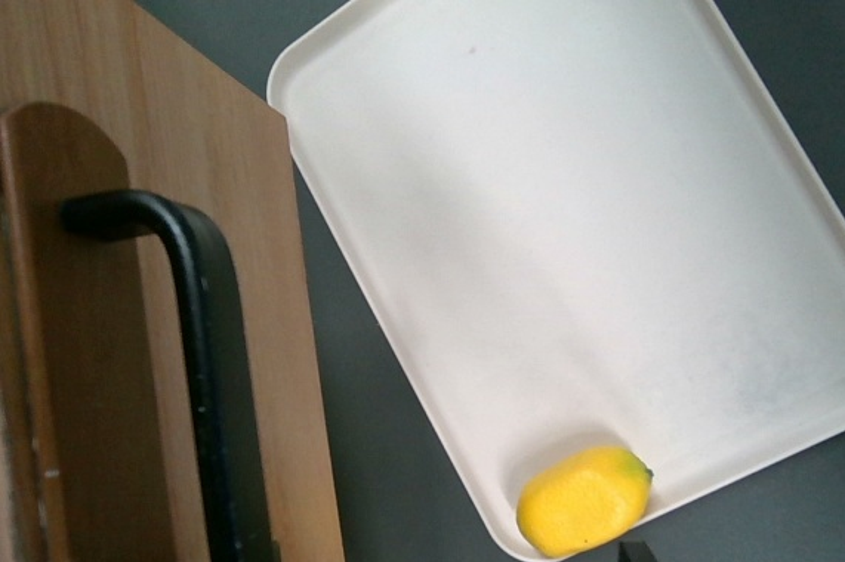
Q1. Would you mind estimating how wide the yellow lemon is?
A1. 52 mm

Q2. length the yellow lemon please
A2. 81 mm

